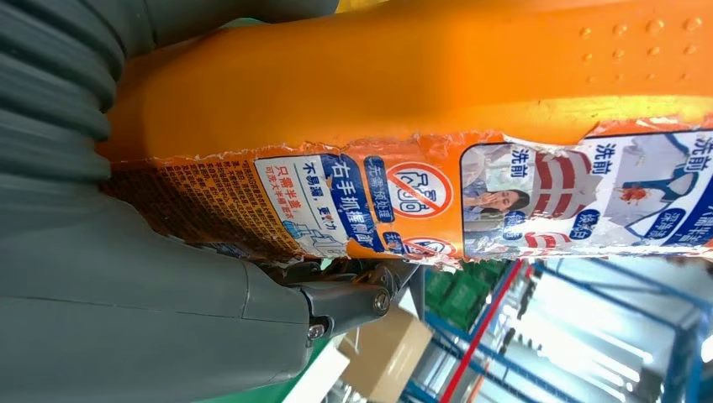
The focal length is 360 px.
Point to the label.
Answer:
(471, 193)

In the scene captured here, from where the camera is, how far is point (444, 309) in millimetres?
2521
